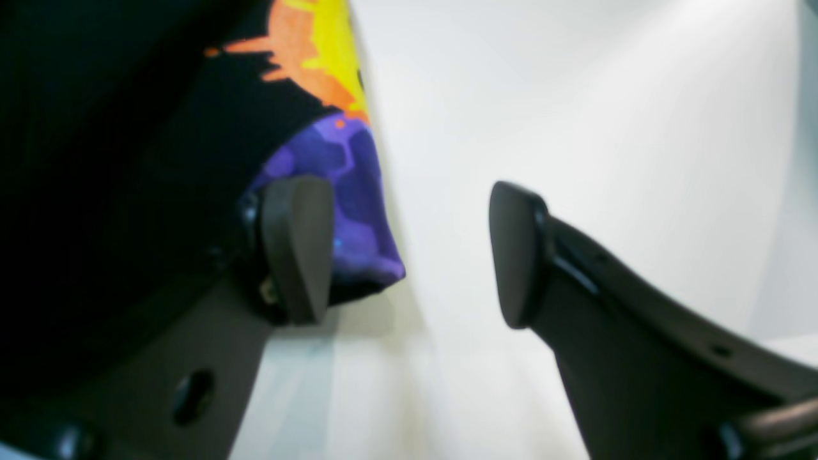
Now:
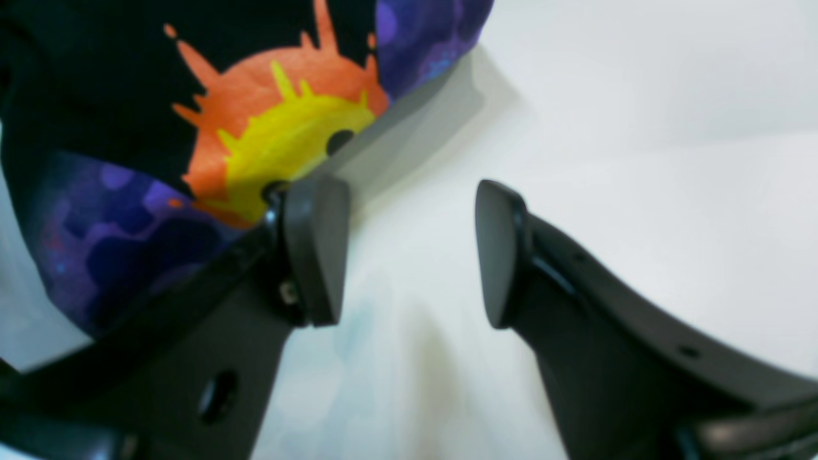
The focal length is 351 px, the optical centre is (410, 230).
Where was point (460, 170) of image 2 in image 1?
[370, 343]
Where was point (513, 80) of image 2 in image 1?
[432, 266]
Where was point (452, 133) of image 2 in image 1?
[369, 306]
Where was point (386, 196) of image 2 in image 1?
[297, 358]
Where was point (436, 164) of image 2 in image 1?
[350, 334]
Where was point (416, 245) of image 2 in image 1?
[316, 411]
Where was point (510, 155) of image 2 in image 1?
[417, 335]
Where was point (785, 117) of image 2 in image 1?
hidden
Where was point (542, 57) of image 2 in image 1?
[459, 249]
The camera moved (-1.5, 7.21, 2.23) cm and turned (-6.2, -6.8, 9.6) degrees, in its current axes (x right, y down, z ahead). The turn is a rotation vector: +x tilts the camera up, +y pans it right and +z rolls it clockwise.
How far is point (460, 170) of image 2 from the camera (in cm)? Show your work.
In image 1: (370, 343)
Lens distortion: small
Corrected for the turn = (370, 343) rotated by (6.2, 6.8, -9.6) degrees = (428, 304)
Disparity in y = 304 − 170 = 134 px
Pixels from centre = 304 − 230 = 74 px
Depth = (focal length × move down − pixels from centre × move ahead) / disparity = (351 × 7.21 − 74 × 2.23) / 134 = (2530.71 − 165.02) / 134 = 2365.69 / 134 = 17.7 cm
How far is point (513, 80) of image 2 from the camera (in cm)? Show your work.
In image 1: (432, 266)
Lens distortion: small
Corrected for the turn = (432, 266) rotated by (6.2, 6.8, -9.6) degrees = (477, 221)
Disparity in y = 221 − 80 = 141 px
Pixels from centre = 221 − 230 = -9 px
Depth = (focal length × move down − pixels from centre × move ahead) / disparity = (351 × 7.21 − (-9) × 2.23) / 141 = (2530.71 − (-20.07)) / 141 = 2550.78 / 141 = 18.1 cm
